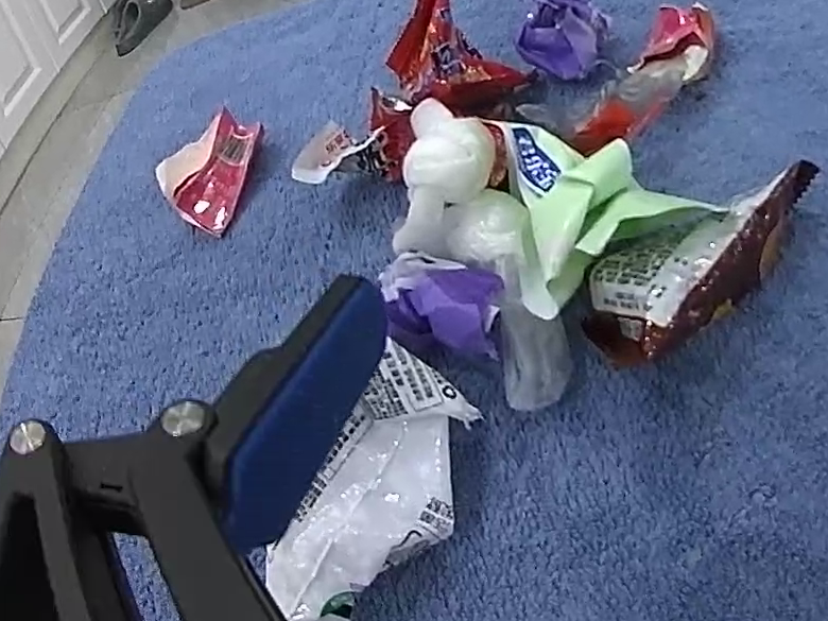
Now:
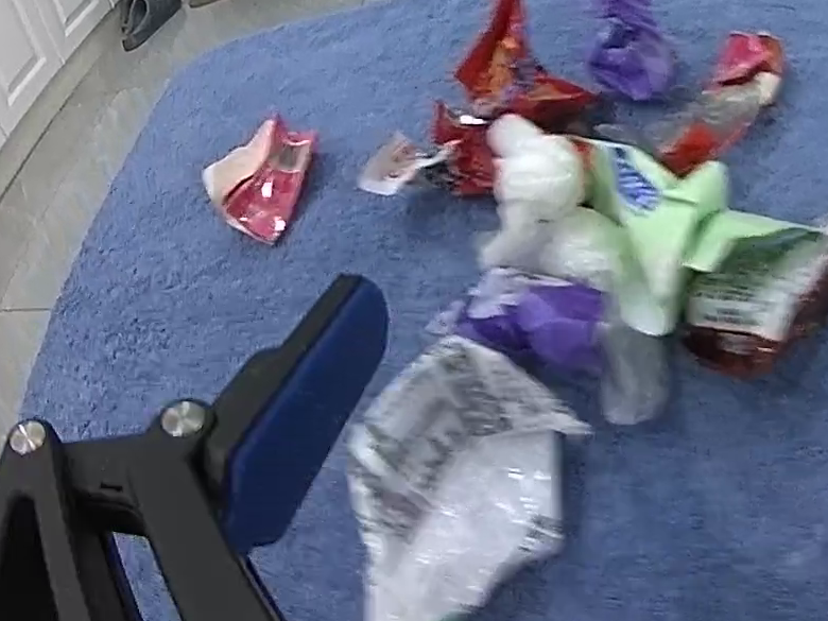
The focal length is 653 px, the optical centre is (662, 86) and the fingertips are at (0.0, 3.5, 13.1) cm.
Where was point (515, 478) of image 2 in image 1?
[409, 461]
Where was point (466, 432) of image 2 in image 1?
[366, 415]
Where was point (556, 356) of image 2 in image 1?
[453, 340]
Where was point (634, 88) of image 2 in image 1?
[563, 67]
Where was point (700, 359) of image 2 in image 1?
[598, 344]
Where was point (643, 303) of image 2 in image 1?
[539, 286]
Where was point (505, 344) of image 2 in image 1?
[407, 328]
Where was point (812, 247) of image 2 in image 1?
[718, 228]
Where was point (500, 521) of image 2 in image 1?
[393, 504]
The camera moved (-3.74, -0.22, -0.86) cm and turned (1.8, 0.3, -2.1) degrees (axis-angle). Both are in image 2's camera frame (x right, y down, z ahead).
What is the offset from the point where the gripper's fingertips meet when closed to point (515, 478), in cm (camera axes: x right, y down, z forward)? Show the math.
Match in image 1: (409, 461)
Lens distortion: too large to triangulate
Depth ~ 16.6 cm
Right of the camera ~ -4.4 cm
Down from the camera ~ 11.7 cm
Offset = (right, down, depth) - fingertips = (-4.4, 11.7, 16.6) - (0.0, 3.5, 13.1) = (-4.4, 8.2, 3.5) cm
Would the fingertips close on that exact spot? no
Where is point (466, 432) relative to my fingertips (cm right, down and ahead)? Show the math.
Match in image 1: (366, 415)
Lens distortion: too large to triangulate
Depth ~ 16.9 cm
Right of the camera ~ -5.8 cm
Down from the camera ~ 10.3 cm
Offset = (right, down, depth) - fingertips = (-5.8, 10.3, 16.9) - (0.0, 3.5, 13.1) = (-5.8, 6.8, 3.8) cm
Would the fingertips close on that exact spot? no
